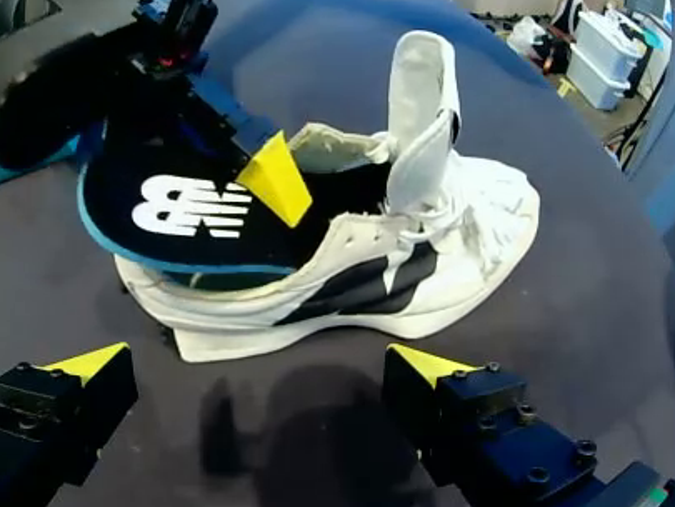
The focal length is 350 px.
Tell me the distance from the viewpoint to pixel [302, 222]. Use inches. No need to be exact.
Pixel [302, 222] sits about 7 inches away.

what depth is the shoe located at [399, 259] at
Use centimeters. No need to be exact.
The shoe located at [399, 259] sits about 18 centimeters away.

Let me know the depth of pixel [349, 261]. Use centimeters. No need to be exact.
Maybe 16 centimeters.

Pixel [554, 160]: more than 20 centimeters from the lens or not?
yes

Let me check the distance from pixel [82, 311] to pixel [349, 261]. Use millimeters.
The distance is about 226 millimeters.

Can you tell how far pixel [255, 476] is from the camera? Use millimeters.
The camera is 187 millimeters from pixel [255, 476].

